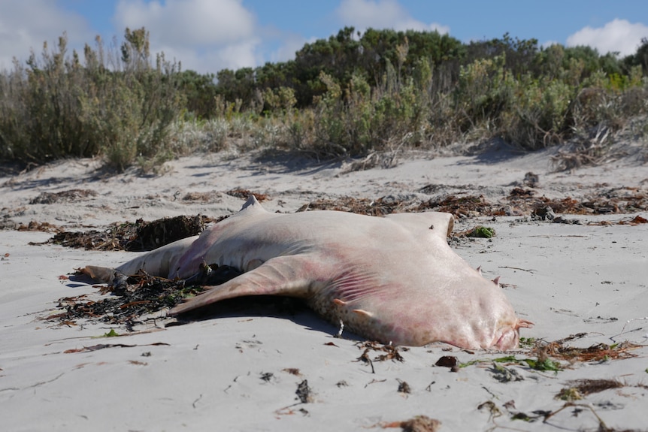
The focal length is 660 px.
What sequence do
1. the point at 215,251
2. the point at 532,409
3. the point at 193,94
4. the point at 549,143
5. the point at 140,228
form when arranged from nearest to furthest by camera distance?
the point at 532,409 < the point at 215,251 < the point at 140,228 < the point at 549,143 < the point at 193,94

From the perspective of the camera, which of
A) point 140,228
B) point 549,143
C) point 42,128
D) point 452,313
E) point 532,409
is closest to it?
point 532,409

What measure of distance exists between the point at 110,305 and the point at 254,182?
7061 mm

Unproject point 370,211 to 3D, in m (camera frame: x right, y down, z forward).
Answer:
(0.50, -0.05, 7.11)

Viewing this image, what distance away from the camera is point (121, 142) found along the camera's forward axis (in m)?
11.6

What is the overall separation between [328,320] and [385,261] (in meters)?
0.41

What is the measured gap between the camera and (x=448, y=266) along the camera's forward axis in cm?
332

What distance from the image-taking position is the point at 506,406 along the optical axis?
2148 millimetres

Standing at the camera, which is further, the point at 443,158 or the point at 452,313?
the point at 443,158

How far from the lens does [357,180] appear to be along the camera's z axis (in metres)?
10.0

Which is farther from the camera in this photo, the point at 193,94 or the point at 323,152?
the point at 193,94

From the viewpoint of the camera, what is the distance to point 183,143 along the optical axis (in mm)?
13180

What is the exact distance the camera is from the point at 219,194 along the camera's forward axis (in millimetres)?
8859

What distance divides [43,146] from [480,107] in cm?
841

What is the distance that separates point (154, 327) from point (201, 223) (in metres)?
2.78

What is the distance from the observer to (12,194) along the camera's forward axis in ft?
35.4

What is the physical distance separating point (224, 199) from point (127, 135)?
4029mm

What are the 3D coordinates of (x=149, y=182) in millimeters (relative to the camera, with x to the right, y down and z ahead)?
(-2864, -542, 10891)

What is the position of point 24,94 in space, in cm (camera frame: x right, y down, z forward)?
(-615, -250, 1364)

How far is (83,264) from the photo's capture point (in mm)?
5383

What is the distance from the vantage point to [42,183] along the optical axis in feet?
37.5

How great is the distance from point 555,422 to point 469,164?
864cm

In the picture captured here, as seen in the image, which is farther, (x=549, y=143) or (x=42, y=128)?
(x=42, y=128)
